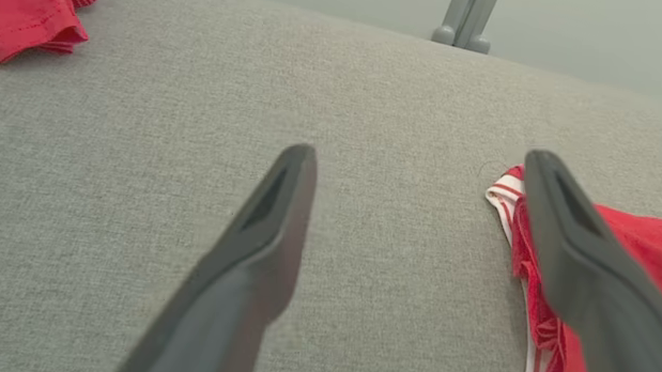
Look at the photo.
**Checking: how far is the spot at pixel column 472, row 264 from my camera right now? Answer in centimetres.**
30.6 centimetres from the camera.

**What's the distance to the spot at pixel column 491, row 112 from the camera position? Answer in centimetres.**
Around 43.5 centimetres.

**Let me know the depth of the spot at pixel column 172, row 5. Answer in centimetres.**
Close to 45.1 centimetres.

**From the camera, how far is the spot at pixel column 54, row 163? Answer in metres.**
That's 0.298 metres.

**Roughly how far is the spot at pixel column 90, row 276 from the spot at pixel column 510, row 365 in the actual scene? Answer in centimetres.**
~21.0 centimetres

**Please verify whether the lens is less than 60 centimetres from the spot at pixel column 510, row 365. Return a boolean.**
true

